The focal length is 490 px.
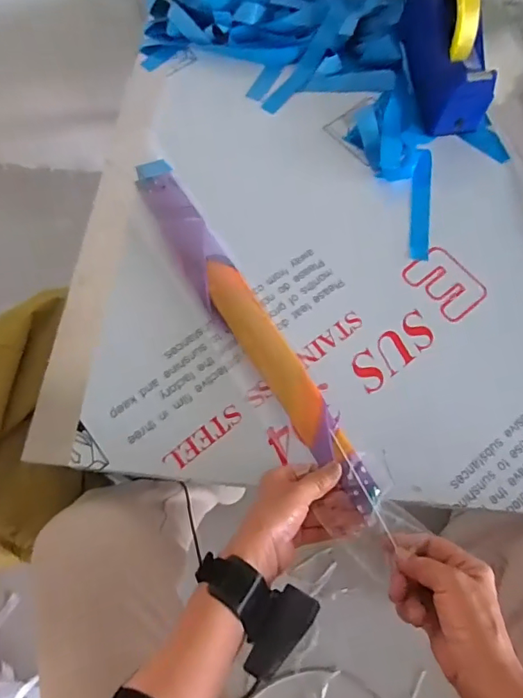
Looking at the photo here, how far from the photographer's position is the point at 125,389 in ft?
1.839

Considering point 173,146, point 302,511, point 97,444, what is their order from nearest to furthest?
point 302,511 → point 97,444 → point 173,146

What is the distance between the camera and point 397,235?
0.625m

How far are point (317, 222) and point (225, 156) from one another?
16.3 centimetres

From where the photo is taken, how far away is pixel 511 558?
506 millimetres

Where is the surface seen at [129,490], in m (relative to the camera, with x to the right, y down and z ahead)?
(-0.159, 0.170, 0.596)

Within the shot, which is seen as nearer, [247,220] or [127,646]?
[127,646]

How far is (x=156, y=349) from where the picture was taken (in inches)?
22.85

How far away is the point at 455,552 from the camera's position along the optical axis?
423 mm

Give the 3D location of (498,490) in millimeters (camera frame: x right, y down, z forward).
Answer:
(248, 148, 507)

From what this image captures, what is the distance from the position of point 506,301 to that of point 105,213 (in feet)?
1.679

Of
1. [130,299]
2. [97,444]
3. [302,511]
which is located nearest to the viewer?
[302,511]

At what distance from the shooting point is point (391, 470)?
518 millimetres

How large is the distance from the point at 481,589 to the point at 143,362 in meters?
0.404

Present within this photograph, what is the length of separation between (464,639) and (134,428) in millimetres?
365

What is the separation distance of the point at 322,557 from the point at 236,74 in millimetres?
801

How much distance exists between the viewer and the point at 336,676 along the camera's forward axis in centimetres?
81.2

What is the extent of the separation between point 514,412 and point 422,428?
0.104m

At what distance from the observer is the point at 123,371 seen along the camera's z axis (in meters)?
0.571

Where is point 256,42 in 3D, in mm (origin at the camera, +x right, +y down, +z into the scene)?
(-7, -453, 744)

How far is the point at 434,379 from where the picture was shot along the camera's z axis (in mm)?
559

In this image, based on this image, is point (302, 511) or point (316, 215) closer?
point (302, 511)
